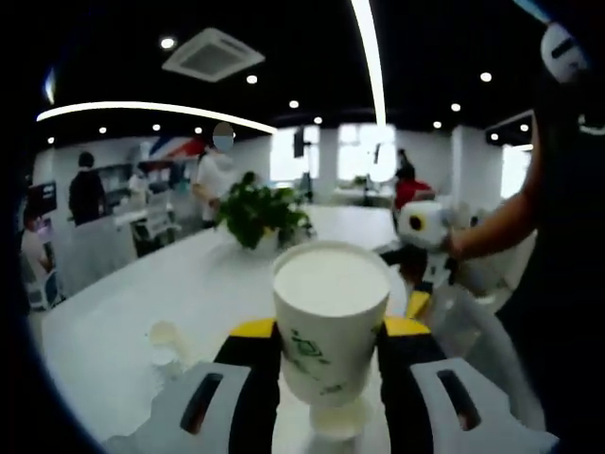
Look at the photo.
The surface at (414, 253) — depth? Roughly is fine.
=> ~28 centimeters.
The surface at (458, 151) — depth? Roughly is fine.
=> ~380 centimeters.
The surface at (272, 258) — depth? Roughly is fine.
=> ~81 centimeters.
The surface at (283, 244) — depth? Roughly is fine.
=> ~89 centimeters.
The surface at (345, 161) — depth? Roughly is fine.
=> ~528 centimeters.
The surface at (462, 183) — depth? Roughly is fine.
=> ~382 centimeters.
